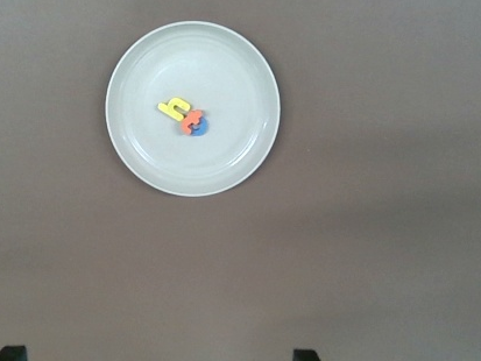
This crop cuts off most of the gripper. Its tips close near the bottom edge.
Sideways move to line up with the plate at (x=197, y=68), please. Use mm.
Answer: 18 millimetres to the right
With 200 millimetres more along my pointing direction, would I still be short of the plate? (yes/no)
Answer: yes
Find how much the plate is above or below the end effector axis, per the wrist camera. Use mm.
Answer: 163 millimetres up
